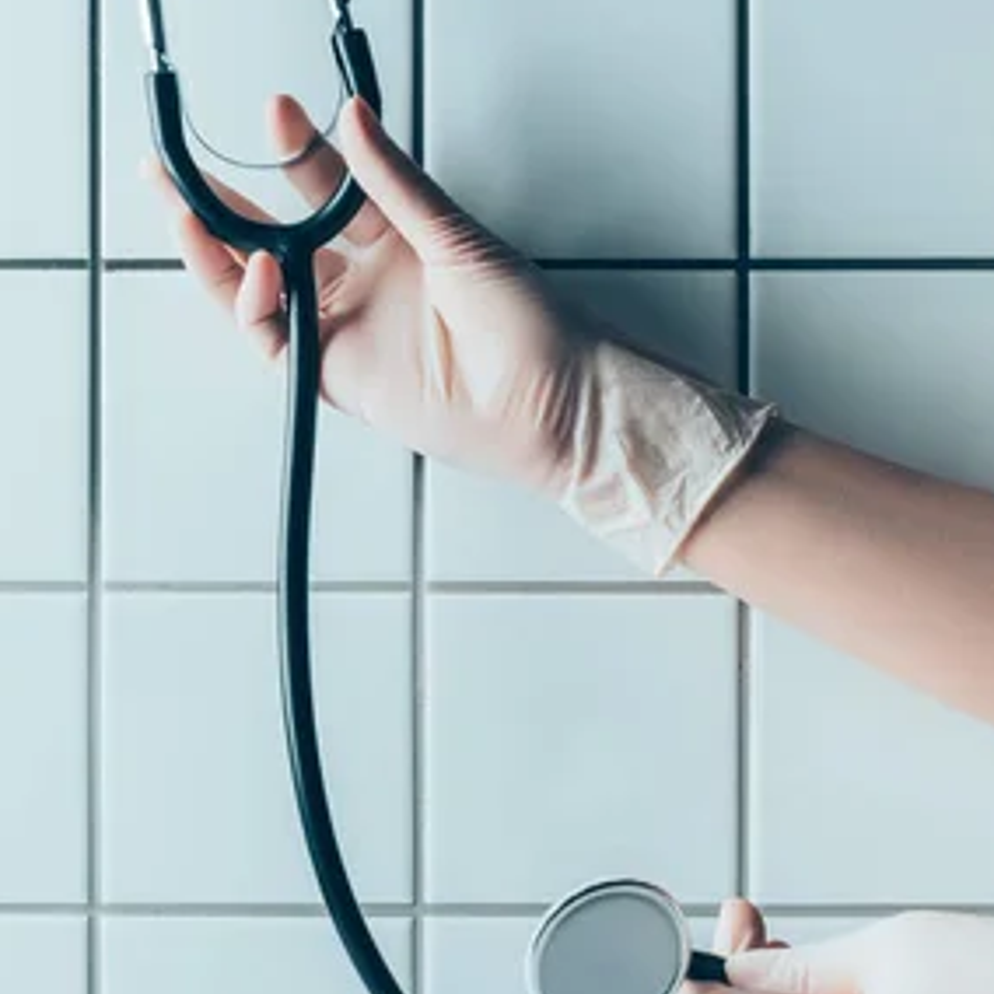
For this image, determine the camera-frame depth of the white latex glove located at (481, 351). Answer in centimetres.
75.9 cm

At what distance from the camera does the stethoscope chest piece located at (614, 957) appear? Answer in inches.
27.0 in

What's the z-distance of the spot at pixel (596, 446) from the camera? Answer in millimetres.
755 mm

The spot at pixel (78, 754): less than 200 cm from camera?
yes

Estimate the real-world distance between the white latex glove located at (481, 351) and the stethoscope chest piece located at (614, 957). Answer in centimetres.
18.2 cm

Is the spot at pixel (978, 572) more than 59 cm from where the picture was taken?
yes

